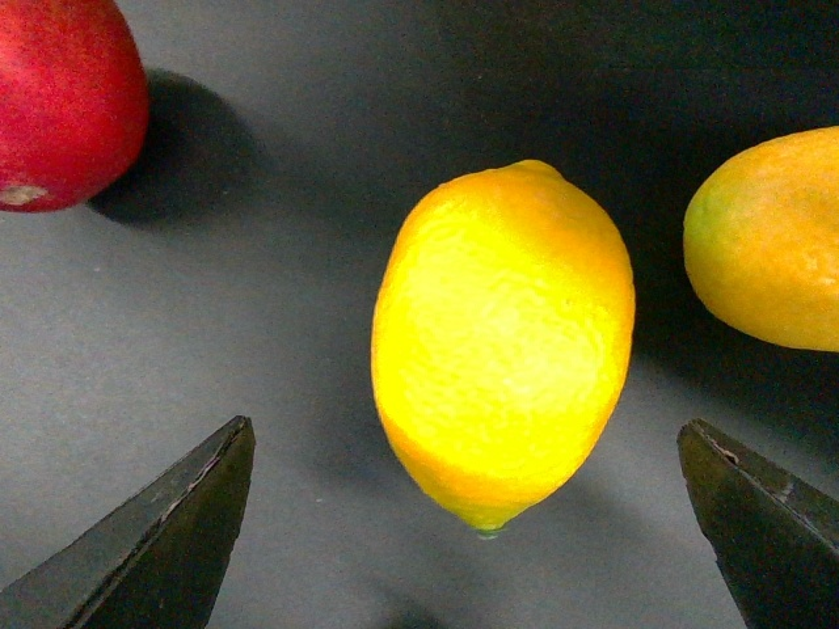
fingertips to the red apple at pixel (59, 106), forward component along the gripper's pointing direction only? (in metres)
0.072 m.
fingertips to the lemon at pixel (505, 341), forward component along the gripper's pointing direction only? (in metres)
0.011 m.
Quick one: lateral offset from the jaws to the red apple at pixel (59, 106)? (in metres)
Left by 0.104 m.
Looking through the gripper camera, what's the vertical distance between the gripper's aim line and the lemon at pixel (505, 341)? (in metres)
Up by 0.015 m.
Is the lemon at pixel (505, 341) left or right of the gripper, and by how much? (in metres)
Right by 0.009 m.
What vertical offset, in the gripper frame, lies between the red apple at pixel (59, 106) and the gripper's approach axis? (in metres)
Up by 0.050 m.
